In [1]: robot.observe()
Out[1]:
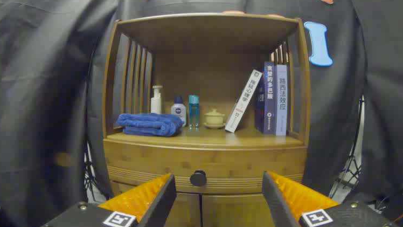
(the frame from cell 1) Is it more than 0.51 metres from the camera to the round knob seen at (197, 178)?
No.

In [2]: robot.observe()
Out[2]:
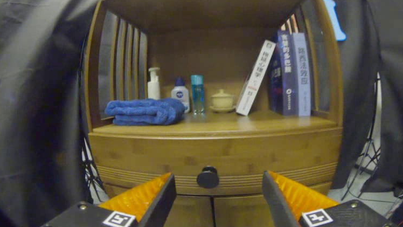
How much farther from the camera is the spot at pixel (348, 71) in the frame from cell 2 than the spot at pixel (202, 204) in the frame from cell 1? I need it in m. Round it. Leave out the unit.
0.20

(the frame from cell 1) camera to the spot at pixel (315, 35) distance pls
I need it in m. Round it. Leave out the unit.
0.74

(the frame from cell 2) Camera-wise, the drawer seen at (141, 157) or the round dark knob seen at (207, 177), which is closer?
round dark knob

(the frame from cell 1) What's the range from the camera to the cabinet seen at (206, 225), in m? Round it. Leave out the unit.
0.42

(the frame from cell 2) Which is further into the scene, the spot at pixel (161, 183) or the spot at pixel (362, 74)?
spot at pixel (362, 74)

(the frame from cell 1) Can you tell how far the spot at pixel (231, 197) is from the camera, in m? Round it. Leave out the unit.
0.41

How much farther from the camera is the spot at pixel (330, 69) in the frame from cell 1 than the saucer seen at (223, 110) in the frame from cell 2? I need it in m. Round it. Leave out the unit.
0.18

